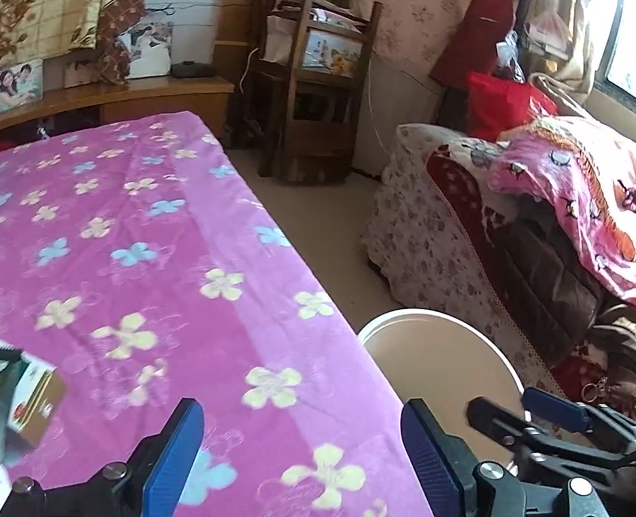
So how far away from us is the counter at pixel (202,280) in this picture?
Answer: 28.1 centimetres
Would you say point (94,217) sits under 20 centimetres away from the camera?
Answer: no
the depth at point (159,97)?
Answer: 114.1 centimetres
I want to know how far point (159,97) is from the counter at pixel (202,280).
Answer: 121.8 centimetres
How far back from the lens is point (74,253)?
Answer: 27.1 centimetres
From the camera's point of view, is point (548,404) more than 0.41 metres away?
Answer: no
